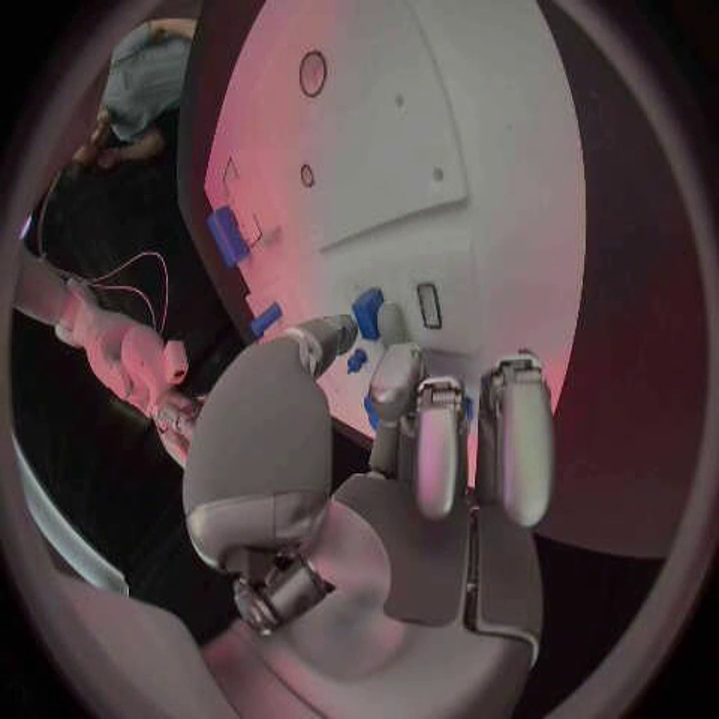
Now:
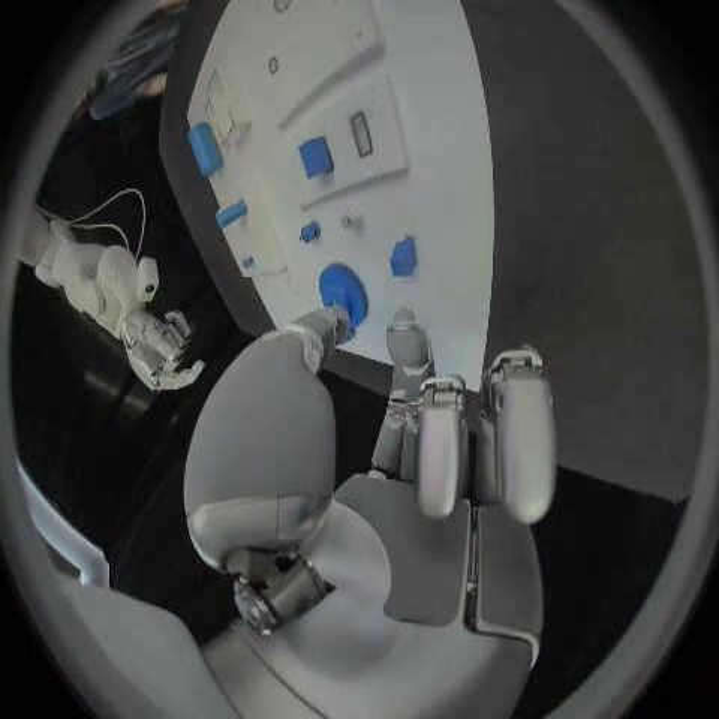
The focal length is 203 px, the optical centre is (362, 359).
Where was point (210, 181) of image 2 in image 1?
[240, 269]
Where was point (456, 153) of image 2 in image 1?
[533, 346]
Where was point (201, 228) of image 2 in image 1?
[229, 297]
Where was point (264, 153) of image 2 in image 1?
[301, 270]
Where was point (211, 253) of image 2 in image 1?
[241, 321]
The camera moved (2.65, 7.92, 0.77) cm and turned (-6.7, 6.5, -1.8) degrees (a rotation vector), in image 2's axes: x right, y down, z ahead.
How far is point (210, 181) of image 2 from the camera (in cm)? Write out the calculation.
In image 1: (240, 269)
Lens distortion: too large to triangulate
Estimated depth ~ 23.1 cm
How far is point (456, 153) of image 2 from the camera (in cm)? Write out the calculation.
In image 1: (533, 346)
Lens distortion: too large to triangulate
Estimated depth ~ 8.4 cm
